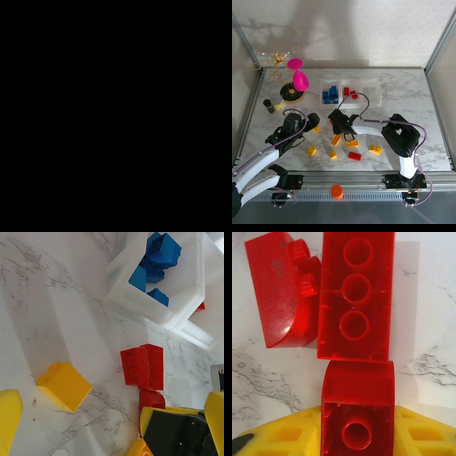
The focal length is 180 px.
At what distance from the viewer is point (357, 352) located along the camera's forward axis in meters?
0.084

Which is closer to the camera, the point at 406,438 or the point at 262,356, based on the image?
the point at 406,438

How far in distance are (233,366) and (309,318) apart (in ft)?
0.230

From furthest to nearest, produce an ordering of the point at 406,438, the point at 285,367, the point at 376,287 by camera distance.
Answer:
1. the point at 285,367
2. the point at 376,287
3. the point at 406,438

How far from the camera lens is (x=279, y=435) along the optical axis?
0.073 meters

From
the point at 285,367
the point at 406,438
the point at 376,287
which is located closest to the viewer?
the point at 406,438

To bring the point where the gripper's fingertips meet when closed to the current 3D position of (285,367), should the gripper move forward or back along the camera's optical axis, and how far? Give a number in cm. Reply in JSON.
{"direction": "forward", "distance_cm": 1.9}

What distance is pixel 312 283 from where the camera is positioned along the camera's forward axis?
0.080 metres

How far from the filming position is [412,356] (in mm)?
95

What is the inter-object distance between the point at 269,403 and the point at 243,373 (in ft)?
0.084

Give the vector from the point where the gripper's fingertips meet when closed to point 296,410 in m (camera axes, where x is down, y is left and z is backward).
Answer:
(0.002, 0.035, -0.018)

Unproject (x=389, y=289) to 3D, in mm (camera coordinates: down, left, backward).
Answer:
(-23, -19, -76)

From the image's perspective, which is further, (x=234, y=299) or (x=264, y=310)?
(x=234, y=299)

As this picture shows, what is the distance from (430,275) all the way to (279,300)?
75mm

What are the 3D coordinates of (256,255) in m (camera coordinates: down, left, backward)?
(-0.038, 0.037, -0.080)

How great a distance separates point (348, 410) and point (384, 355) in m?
0.032

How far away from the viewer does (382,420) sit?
0.265 feet

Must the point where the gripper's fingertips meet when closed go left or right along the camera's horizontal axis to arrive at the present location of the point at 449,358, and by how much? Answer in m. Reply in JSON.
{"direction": "right", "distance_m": 0.047}

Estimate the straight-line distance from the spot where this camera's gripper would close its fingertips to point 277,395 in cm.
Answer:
5.1

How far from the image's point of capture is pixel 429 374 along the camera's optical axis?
9.2 cm

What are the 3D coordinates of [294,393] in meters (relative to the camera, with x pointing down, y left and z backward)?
(0.030, 0.029, -0.111)

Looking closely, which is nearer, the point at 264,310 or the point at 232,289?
the point at 264,310

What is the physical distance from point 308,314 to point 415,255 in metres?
0.064

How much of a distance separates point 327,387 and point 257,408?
6.1cm

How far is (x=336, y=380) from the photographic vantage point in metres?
0.083

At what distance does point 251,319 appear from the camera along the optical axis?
117 mm

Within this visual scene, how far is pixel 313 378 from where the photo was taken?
10.8cm
